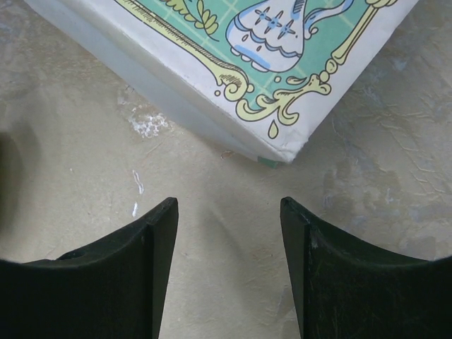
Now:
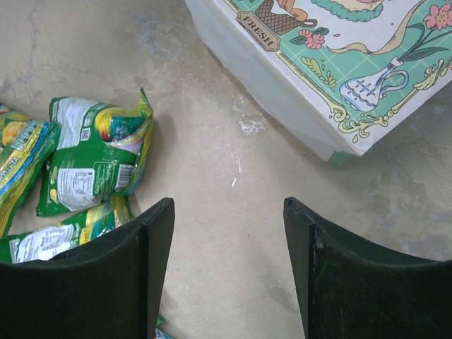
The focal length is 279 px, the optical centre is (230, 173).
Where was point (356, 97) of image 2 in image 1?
[259, 46]
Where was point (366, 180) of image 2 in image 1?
[317, 177]
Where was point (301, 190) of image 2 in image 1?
[231, 206]
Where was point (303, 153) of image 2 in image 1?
[226, 152]
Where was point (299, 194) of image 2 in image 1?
[229, 212]
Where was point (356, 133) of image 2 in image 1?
[273, 119]
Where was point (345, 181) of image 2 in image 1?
[289, 184]
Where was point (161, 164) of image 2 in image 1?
[26, 199]
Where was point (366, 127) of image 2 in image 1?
[290, 102]
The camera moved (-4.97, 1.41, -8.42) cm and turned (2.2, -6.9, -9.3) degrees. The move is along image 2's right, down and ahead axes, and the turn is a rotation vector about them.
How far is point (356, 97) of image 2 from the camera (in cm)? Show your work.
In image 1: (259, 46)
Lens distortion: small
Corrected for the turn = (259, 46) rotated by (-2.2, 6.9, 9.3) degrees = (312, 65)
Disparity in x = 312 - 356 = -44 px
Pixels from centre = 312 - 230 = 82 px
Depth = (focal length * move right - pixels from centre * move ahead) / disparity = (279 * (-4.97) - 82 * (-8.42)) / (-44) = (-1386.63 - (-690.44)) / (-44) = -696.19 / (-44) = 15.8 cm
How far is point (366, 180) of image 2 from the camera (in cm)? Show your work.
In image 1: (317, 177)
Lens distortion: small
Corrected for the turn = (317, 177) rotated by (-2.2, 6.9, 9.3) degrees = (353, 206)
Disparity in y = 206 - 180 = 26 px
Pixels from centre = 206 - 173 = 33 px
Depth = (focal length * move down - pixels from centre * move ahead) / disparity = (279 * 1.41 - 33 * (-8.42)) / 26 = (393.39 - (-277.86)) / 26 = 671.25 / 26 = 25.8 cm
